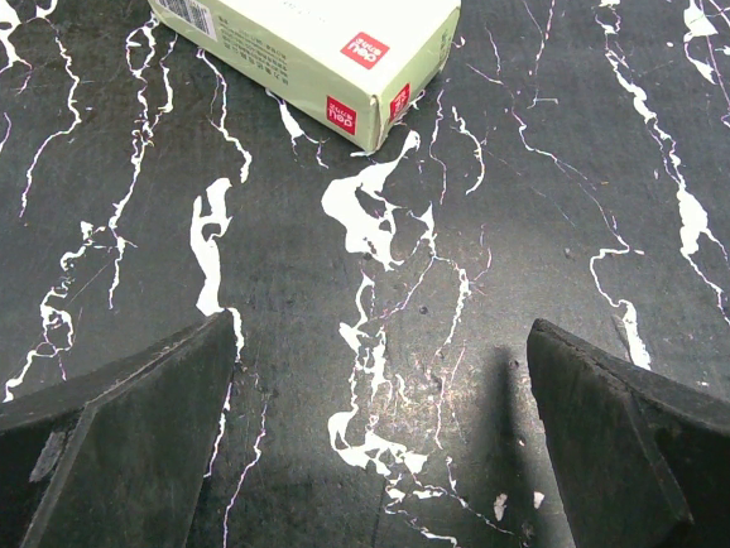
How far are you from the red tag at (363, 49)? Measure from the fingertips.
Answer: 91 millimetres in a straight line.
